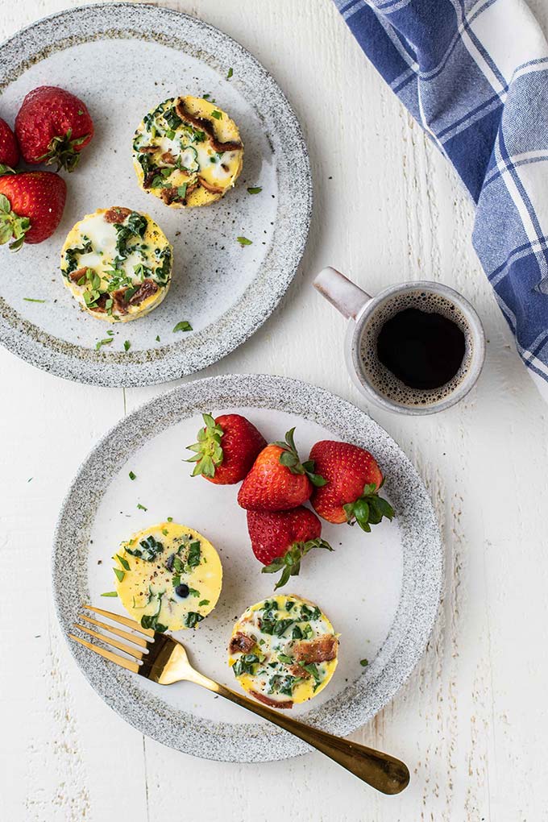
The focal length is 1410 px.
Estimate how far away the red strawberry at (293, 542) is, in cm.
73.4
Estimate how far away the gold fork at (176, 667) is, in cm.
74.7
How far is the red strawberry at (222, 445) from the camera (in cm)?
73.5
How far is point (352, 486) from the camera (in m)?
0.73
